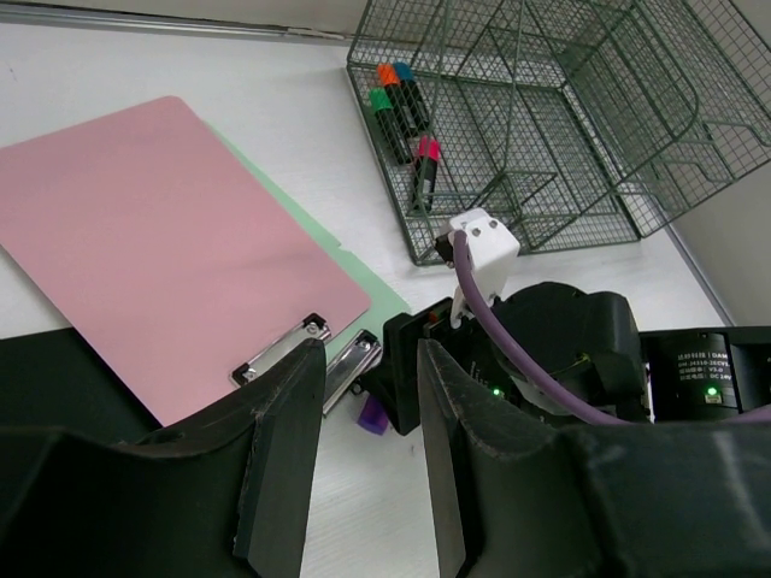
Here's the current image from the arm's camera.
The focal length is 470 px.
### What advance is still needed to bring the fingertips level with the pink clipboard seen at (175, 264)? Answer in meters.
0.200 metres

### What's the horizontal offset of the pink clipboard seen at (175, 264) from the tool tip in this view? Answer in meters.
0.181 metres left

